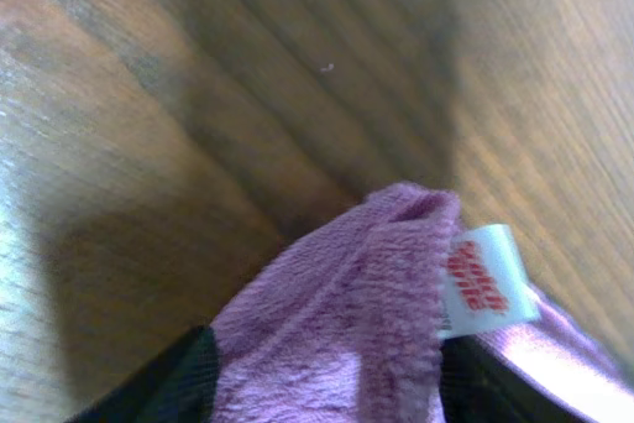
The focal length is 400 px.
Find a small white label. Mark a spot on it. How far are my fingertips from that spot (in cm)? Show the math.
Where the fingertips would meet: at (315, 343), depth ≈ 9.5 cm
Small white label: at (487, 301), depth ≈ 9.1 cm
Forward = object depth − fingertip depth = 9.1 − 9.5 = -0.4 cm
Right of the fingertips ≈ 3.9 cm
Down from the fingertips ≈ -1.1 cm
Straight-line distance = √(forward² + right² + down²) = √((-0.4)² + 3.9² + (-1.1)²) = 4.1 cm
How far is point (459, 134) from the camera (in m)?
0.135
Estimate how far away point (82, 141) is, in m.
0.083
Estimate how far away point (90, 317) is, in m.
0.090
